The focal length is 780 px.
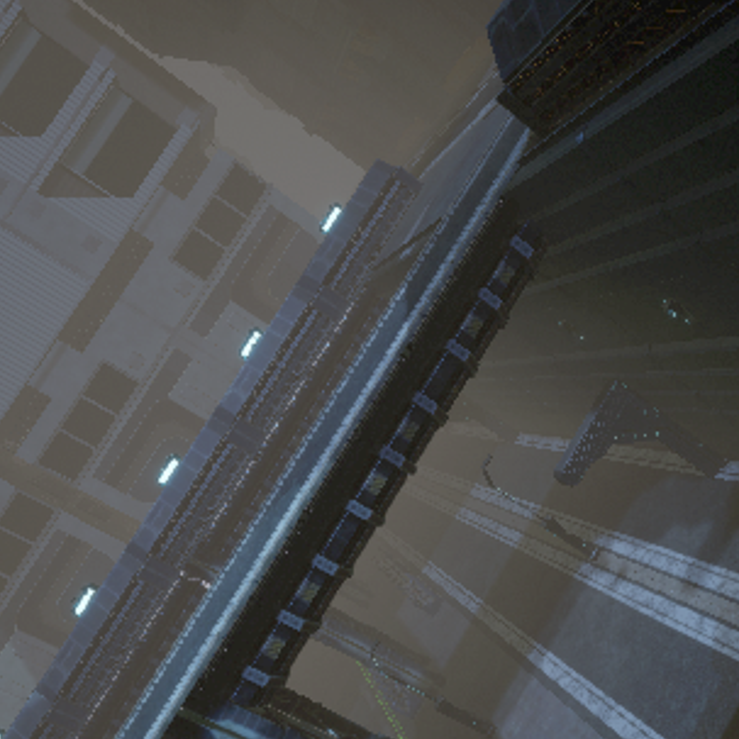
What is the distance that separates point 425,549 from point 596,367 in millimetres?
23086

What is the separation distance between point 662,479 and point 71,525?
133ft

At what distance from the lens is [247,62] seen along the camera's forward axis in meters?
61.3

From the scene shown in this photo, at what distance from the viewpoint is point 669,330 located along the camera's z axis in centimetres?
1857

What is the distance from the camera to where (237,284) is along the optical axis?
5611cm

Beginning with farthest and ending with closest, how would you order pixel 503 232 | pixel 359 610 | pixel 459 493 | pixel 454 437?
pixel 454 437, pixel 359 610, pixel 459 493, pixel 503 232

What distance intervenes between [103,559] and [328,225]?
106ft

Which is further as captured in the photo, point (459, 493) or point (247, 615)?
point (459, 493)

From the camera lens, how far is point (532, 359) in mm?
28093

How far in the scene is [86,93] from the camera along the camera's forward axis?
179ft

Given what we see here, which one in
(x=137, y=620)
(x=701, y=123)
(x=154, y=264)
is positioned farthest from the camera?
(x=154, y=264)

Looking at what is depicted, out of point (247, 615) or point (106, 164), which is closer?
point (247, 615)

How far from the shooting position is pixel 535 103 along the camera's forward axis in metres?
14.6

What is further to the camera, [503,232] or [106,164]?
[106,164]

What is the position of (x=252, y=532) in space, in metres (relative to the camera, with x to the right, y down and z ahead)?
(-2.75, 4.05, 19.00)

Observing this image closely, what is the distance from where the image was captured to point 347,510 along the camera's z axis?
16.4 meters

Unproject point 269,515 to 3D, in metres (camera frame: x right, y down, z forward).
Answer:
(-2.24, 3.48, 18.22)

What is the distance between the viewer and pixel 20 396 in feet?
176

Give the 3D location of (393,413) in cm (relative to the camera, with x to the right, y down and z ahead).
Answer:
(58, 101, 1657)

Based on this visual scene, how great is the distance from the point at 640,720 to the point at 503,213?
571 inches

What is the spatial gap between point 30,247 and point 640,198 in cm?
4739

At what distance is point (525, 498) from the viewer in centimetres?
3610

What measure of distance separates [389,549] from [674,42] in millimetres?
42255
